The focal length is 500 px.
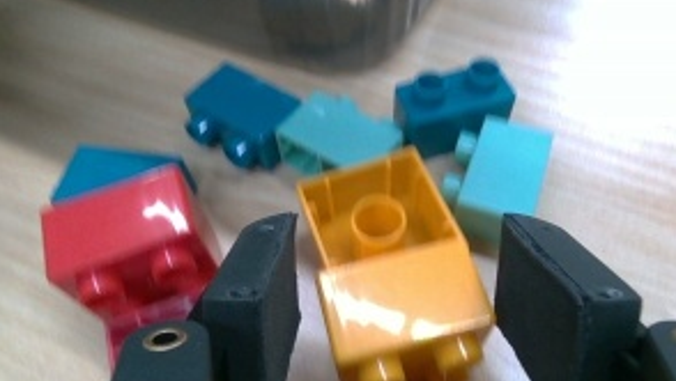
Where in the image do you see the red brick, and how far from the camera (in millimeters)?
(125, 242), 107 millimeters

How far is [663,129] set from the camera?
0.153 m

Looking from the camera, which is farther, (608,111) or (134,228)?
(608,111)

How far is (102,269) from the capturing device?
0.106 meters

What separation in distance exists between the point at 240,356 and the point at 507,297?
47mm

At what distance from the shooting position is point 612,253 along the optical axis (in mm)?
130

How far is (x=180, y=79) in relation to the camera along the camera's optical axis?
7.08 inches

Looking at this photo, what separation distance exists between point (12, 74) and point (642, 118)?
218 mm

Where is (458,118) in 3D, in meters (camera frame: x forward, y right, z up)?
(0.140, 0.034, 0.020)

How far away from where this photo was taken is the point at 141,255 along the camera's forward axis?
107 mm

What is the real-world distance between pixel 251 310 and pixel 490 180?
0.269 ft

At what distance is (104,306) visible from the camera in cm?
10.9

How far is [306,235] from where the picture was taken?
0.140 meters

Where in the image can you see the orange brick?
[401,281]

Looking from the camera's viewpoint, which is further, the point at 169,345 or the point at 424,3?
the point at 424,3

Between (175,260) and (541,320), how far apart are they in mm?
74

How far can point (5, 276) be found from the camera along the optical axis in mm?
140

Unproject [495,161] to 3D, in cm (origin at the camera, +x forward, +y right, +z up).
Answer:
(13.0, 4.1, 0.7)

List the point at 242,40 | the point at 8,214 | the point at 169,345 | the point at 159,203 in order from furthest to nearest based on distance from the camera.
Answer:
the point at 242,40 > the point at 8,214 > the point at 159,203 > the point at 169,345
